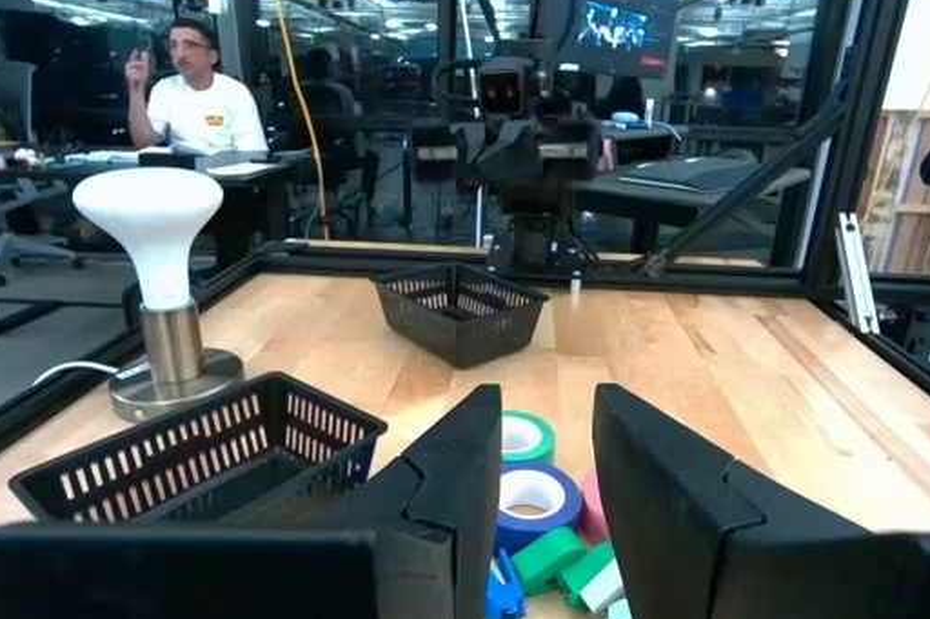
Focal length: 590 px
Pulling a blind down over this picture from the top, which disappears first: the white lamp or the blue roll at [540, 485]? the white lamp
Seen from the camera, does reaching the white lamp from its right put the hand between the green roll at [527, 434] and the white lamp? yes
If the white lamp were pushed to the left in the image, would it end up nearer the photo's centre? no
